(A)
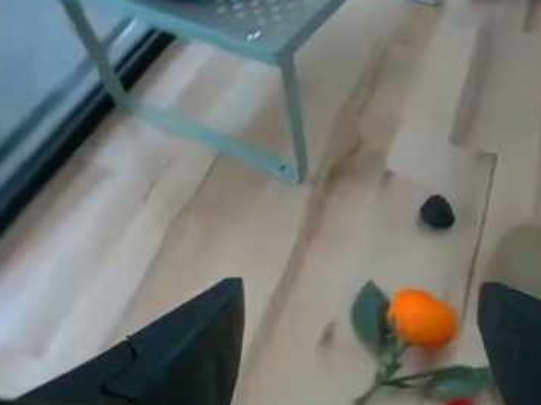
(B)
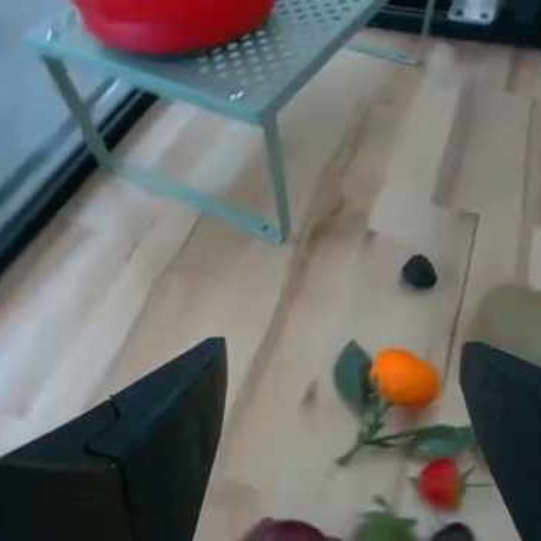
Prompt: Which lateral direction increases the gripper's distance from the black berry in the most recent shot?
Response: left

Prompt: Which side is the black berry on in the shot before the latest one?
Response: right

